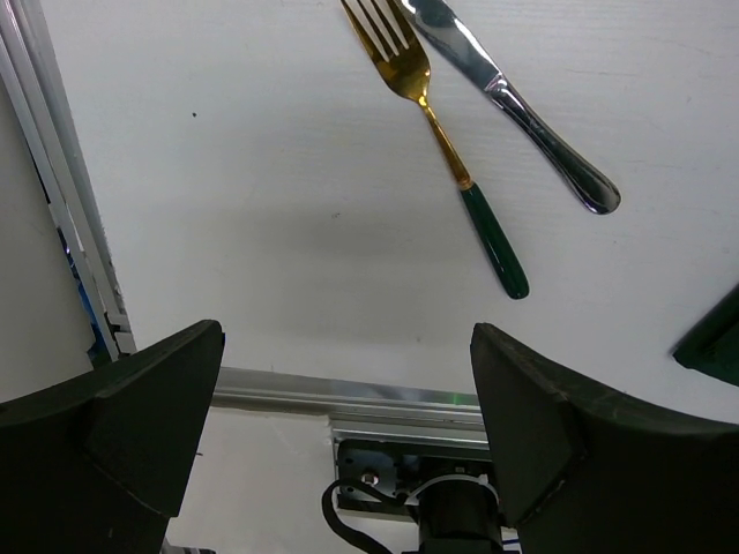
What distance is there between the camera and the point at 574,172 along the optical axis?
24.0 centimetres

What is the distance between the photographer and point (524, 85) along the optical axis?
224 millimetres

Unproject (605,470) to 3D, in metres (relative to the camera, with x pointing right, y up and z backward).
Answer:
(0.036, -0.027, -0.065)

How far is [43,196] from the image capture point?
34.8 cm

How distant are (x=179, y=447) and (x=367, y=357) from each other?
21.8cm

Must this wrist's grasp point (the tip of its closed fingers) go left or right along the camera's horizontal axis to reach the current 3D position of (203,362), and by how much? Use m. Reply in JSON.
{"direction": "left", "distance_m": 0.040}

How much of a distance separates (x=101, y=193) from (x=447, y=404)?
283mm

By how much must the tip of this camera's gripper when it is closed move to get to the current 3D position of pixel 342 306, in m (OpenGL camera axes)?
(-0.007, 0.000, -0.157)

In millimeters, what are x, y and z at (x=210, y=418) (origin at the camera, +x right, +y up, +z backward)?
(-126, -115, -379)

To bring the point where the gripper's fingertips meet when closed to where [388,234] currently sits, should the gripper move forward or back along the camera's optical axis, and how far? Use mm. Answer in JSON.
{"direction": "forward", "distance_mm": 125}

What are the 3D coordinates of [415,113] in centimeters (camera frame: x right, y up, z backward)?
(2.8, 8.8, -23.6)

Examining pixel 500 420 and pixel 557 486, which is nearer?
pixel 557 486

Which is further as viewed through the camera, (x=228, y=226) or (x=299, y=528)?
(x=299, y=528)

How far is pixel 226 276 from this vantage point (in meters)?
0.305

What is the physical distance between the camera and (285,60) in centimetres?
23.1

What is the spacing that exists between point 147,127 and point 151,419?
0.211 m

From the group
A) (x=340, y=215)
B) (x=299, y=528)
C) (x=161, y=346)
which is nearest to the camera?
(x=161, y=346)

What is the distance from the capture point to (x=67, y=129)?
28.1 centimetres

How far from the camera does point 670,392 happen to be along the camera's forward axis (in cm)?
31.2

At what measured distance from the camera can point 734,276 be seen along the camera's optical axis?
0.859 feet

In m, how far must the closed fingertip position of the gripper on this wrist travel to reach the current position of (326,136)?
0.138

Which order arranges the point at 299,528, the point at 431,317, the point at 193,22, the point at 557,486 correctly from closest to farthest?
the point at 557,486 < the point at 193,22 < the point at 431,317 < the point at 299,528

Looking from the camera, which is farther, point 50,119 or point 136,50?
point 50,119

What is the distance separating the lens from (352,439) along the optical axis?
0.378 m

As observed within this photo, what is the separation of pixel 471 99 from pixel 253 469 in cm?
35.4

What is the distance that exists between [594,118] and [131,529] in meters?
0.252

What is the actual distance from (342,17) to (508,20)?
0.079m
